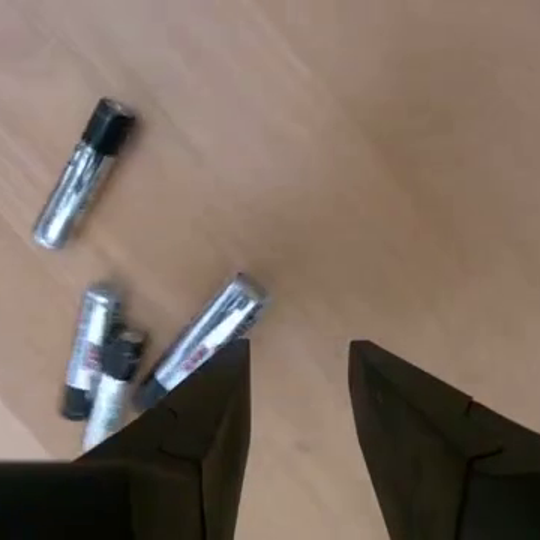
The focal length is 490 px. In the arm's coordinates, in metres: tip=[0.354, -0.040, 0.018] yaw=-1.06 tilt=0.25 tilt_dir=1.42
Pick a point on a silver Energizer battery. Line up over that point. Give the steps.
Silver Energizer battery: at (224, 321)
Spot straight below the gripper: (321, 330)
Offset right in the image ≈ -0.024 m
Offset up in the image ≈ 0.003 m
Image right, in the arm's axes = (cos(yaw), sin(yaw)) = (cos(-1.06), sin(-1.06)) = (0.489, -0.872)
Image up, in the arm's axes = (-sin(yaw), cos(yaw)) = (0.872, 0.489)
Move = offset right · image right + offset up · image up = -0.024 · (0.489, -0.872) + 0.003 · (0.872, 0.489) = (-0.009, 0.022) m
Target = tip + move = (0.354, -0.040) + (-0.009, 0.022) = (0.345, -0.018) m
Distance to move = √((-0.009)² + 0.022²) = 0.024 m
Already lined up (within 0.02 m)? 0.024 ≥ 0.02, so no
